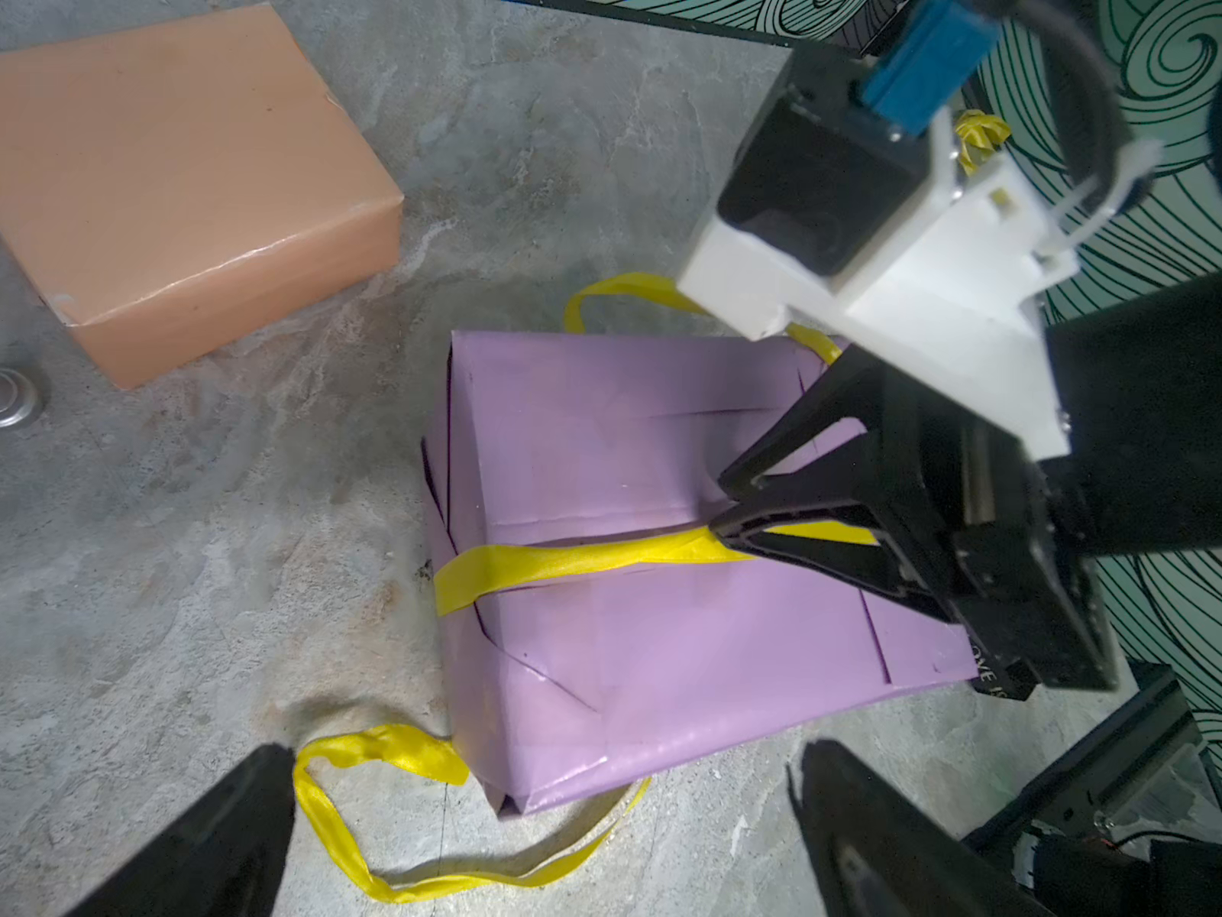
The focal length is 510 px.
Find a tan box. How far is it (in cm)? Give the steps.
Position in the image: (182, 186)
Edges: (17, 259), (305, 59)
Apparent span = √((305 − 17)² + (259 − 59)²) = 351 px
Actual span ≈ 16.9 cm
Depth = focal length × actual span ÷ apparent span = 510 × 16.9 ÷ 351 = 24.6 cm
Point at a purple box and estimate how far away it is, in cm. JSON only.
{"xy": [614, 673], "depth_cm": 18.7}
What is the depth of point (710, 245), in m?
0.117
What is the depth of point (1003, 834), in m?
0.396
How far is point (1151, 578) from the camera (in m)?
0.529
